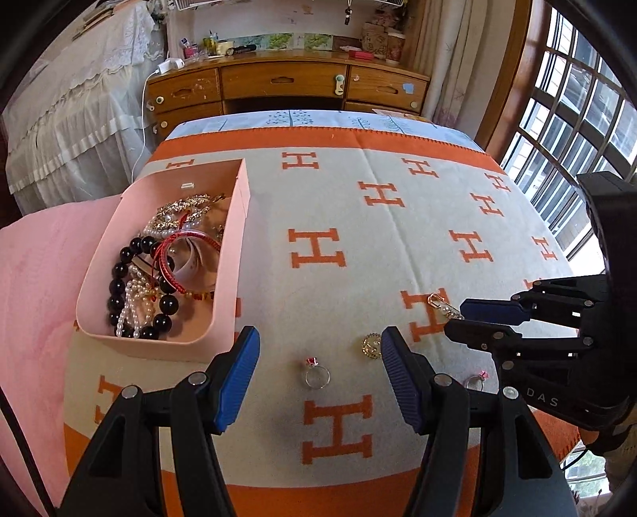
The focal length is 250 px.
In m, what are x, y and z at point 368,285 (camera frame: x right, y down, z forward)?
(0.042, 0.013, 0.197)

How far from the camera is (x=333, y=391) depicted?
149 mm

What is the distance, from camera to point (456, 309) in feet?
0.613

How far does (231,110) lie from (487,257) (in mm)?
1065

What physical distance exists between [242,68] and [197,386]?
40.60 inches

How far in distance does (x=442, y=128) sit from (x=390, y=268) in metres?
0.472

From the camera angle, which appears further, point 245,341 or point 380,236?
point 380,236

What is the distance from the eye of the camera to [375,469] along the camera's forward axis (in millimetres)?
117

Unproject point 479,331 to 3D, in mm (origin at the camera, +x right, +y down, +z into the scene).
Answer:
(107, 41, 132)

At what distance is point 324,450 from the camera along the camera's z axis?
12.6cm

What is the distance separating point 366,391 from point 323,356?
39mm

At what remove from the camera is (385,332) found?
0.112m

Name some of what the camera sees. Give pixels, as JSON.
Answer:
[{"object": "black bead bracelet", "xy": [120, 275]}]

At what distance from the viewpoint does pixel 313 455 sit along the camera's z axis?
123 mm

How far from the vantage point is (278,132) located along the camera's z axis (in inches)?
13.64

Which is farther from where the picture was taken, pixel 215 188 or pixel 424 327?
pixel 215 188

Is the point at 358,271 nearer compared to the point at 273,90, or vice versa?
the point at 358,271

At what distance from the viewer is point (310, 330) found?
0.567 ft
